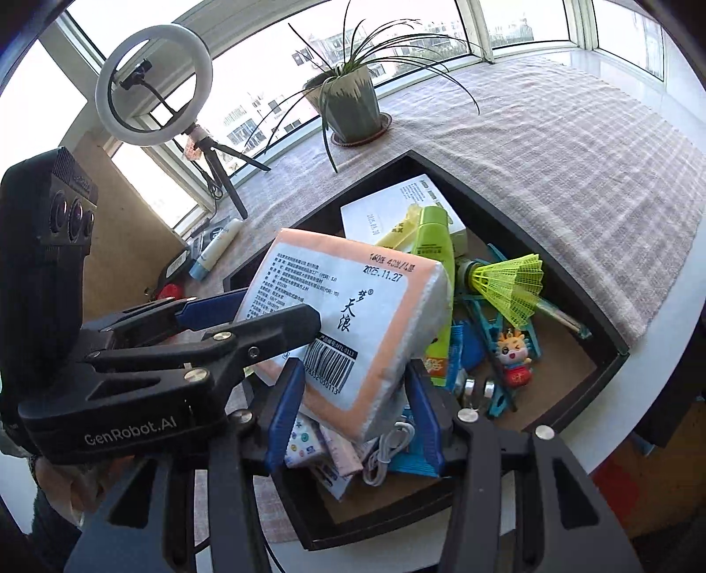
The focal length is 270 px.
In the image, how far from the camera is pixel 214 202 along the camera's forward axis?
1.873 feet

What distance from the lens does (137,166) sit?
1.356ft

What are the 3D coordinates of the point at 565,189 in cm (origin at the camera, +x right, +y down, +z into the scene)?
(28.3, -13.7, 26.0)

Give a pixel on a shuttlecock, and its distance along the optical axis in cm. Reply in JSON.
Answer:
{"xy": [511, 282], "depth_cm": 18.9}

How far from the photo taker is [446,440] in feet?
0.227

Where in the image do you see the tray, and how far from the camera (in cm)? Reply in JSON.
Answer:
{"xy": [529, 238], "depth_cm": 21.1}

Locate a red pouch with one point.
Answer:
[170,291]

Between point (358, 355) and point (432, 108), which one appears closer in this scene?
point (358, 355)

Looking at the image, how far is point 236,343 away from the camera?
87mm

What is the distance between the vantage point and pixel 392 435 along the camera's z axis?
0.640ft

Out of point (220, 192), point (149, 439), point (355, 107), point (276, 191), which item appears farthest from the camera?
point (220, 192)

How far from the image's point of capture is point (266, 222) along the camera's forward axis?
0.460 metres

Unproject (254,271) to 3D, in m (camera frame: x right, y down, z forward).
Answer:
(-0.138, -0.029, 0.362)

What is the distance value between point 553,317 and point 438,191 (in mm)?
183

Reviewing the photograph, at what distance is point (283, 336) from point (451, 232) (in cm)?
19.9

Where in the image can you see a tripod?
[154, 106]

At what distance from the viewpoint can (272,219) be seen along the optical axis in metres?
0.455

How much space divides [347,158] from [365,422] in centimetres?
46.5

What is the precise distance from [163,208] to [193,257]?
0.758 feet

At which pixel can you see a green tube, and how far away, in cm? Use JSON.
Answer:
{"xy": [434, 251], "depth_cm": 23.0}

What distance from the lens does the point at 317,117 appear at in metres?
0.571
